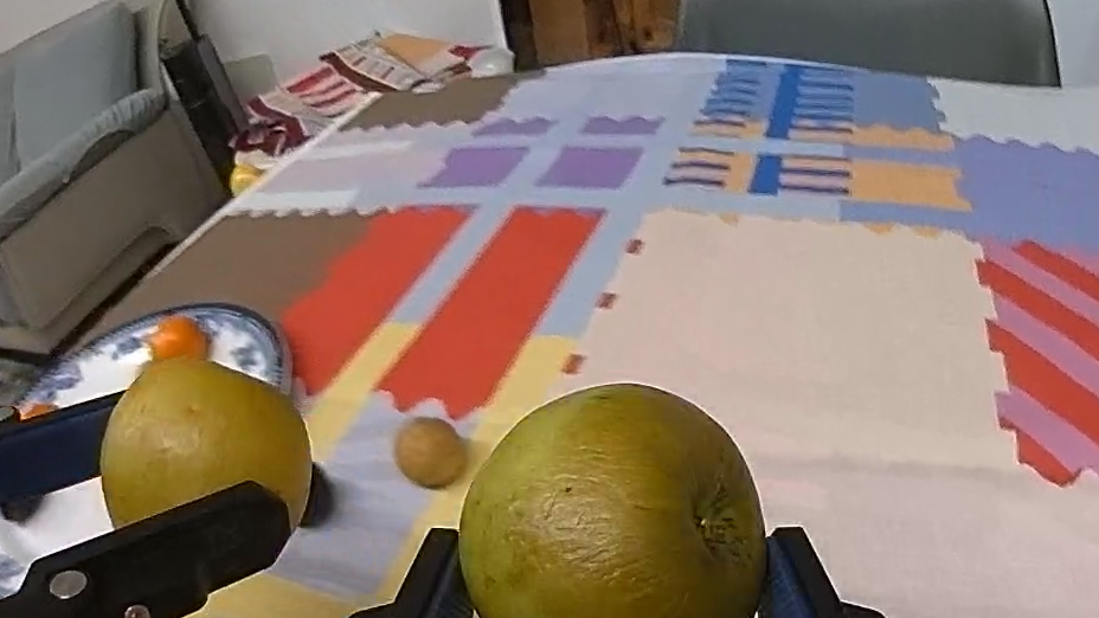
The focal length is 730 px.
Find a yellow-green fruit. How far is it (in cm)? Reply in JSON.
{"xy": [614, 561], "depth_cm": 9.0}
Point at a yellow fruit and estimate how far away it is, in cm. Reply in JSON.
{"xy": [429, 450], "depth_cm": 26.9}
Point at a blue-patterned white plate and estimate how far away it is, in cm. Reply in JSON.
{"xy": [60, 519], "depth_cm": 27.5}
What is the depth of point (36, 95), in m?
1.794
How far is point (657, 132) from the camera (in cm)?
52.3
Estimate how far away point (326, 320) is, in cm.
38.3
